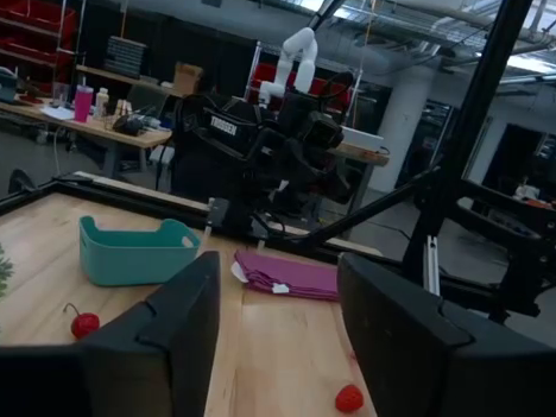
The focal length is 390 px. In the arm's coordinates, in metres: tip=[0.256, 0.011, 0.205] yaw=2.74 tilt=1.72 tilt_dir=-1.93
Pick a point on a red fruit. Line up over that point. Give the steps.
Red fruit: pixel (351, 399)
Going straight down, the gripper lands: below the picture
Error right in the picture: about 0.151 m
Error up in the picture: about 0.228 m
Picture right, in the arm's axes = (cos(yaw), sin(yaw)) = (cos(2.74), sin(2.74)) = (-0.920, 0.391)
Picture up, in the arm's axes = (-sin(yaw), cos(yaw)) = (-0.391, -0.920)
Move = error right * picture right + error up * picture up = 0.151 * (-0.920, 0.391) + 0.228 * (-0.391, -0.920) = (-0.228, -0.151) m
Goal = tip + move = (0.256, 0.011) + (-0.228, -0.151) = (0.028, -0.140) m
Distance to move = sqrt((-0.228)^2 + (-0.151)^2) = 0.273 m
Lined up already (within 0.02 m)? 0.273 >= 0.02, so no
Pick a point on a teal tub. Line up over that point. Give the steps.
Teal tub: pixel (126, 257)
Going straight down, the gripper lands: below the picture
Error right in the picture: about -0.115 m
Error up in the picture: about 0.329 m
Picture right, in the arm's axes = (cos(yaw), sin(yaw)) = (cos(2.74), sin(2.74)) = (-0.920, 0.391)
Picture up, in the arm's axes = (-sin(yaw), cos(yaw)) = (-0.391, -0.920)
Move = error right * picture right + error up * picture up = -0.115 * (-0.920, 0.391) + 0.329 * (-0.391, -0.920) = (-0.023, -0.348) m
Goal = tip + move = (0.256, 0.011) + (-0.023, -0.348) = (0.233, -0.337) m
Distance to move = sqrt((-0.023)^2 + (-0.348)^2) = 0.349 m
Lined up already (within 0.02 m)? 0.349 >= 0.02, so no
